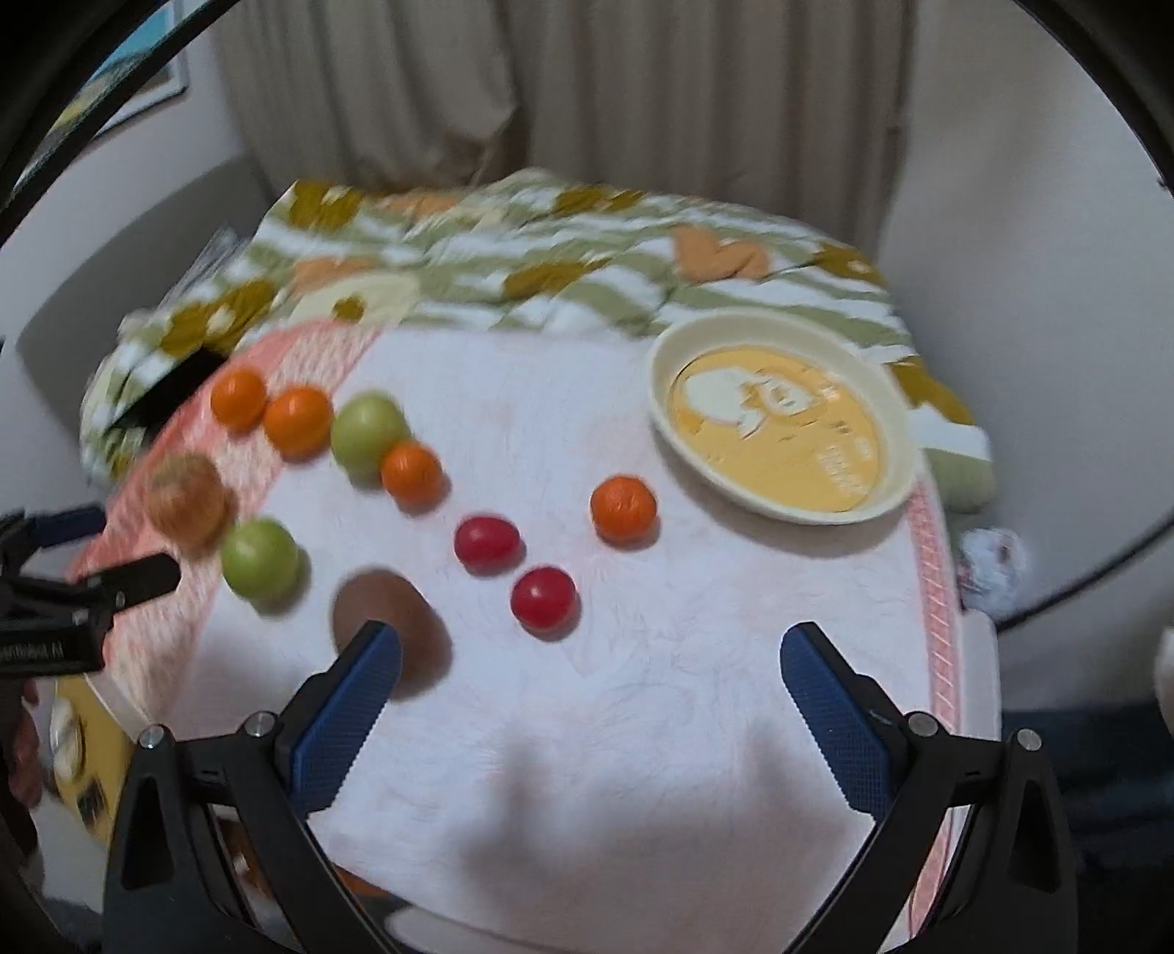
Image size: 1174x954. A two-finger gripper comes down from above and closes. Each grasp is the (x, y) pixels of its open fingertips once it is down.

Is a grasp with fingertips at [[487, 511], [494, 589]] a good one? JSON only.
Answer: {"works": true}

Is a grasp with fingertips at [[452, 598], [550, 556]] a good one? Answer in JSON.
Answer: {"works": false, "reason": "slips"}

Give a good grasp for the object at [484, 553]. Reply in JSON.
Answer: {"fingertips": [[442, 569], [536, 528]]}

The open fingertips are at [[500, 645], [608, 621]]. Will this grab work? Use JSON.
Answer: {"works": false, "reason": "slips"}

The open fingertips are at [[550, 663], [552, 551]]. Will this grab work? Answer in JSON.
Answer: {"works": true}

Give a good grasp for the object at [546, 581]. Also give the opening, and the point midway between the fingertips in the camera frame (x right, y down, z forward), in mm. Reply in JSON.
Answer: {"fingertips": [[493, 618], [597, 590]], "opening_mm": 53, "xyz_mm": [-21, 50, 214]}

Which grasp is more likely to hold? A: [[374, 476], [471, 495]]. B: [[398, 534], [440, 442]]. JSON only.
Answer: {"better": "B", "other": "finger_hits_object"}

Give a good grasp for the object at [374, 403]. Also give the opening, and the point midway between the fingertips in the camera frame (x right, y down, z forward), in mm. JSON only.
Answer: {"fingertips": [[343, 498], [431, 409]], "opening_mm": 82, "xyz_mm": [-123, -30, 257]}

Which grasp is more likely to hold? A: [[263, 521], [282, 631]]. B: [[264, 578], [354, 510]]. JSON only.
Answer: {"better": "A", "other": "finger_hits_object"}

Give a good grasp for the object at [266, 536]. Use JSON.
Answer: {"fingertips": [[227, 591], [310, 528]]}

